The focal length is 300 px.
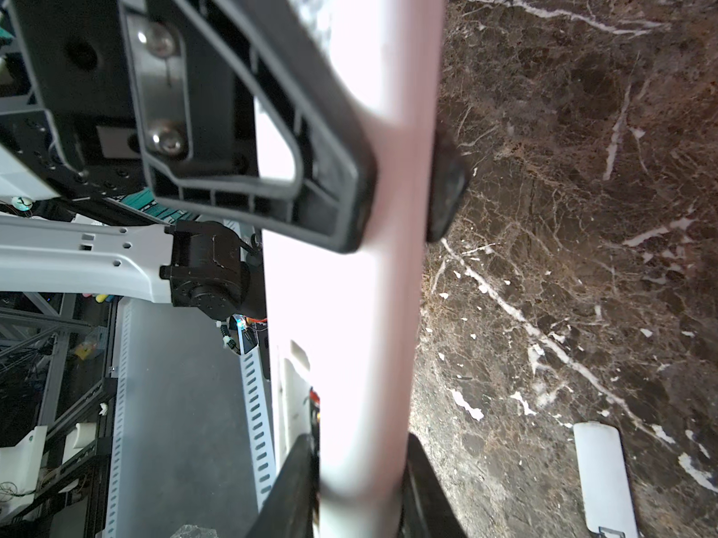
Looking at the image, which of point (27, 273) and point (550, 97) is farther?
point (550, 97)

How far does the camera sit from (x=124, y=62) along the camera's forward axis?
79 mm

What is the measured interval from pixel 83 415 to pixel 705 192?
38.83 inches

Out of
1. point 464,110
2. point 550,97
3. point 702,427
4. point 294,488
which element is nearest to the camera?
point 294,488

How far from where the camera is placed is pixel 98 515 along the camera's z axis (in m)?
0.500

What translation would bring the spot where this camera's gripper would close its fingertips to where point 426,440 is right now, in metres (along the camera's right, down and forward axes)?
(0.063, 0.091, 0.174)

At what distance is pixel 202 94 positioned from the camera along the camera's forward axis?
7.6 cm

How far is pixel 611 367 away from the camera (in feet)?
0.709

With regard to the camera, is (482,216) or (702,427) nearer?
(702,427)

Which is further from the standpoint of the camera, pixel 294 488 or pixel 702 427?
pixel 702 427

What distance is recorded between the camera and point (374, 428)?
0.206 ft

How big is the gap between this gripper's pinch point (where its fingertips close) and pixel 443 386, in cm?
20.3

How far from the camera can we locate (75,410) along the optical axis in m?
0.640

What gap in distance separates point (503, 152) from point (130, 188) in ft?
1.033

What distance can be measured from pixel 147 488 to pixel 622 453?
1.969ft

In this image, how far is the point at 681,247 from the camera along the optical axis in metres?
0.216

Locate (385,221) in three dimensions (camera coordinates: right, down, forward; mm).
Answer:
(4, -7, 51)

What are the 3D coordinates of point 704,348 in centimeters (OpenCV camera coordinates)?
(22.1, 4.7, 19.5)

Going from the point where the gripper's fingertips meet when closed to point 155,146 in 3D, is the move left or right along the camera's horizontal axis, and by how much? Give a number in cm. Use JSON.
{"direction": "left", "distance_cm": 5.2}

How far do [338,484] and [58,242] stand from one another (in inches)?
13.17

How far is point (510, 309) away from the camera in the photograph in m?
0.262

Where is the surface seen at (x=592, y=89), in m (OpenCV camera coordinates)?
(0.211, -0.152, 0.282)

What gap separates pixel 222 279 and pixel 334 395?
0.283 metres

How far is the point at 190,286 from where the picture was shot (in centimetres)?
29.9

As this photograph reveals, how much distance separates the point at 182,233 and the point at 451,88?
0.344 metres

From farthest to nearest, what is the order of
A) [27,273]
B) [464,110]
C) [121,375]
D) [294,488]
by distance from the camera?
1. [121,375]
2. [464,110]
3. [27,273]
4. [294,488]

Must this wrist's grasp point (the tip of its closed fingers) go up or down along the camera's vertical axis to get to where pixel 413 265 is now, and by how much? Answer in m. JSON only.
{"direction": "up", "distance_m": 0.054}
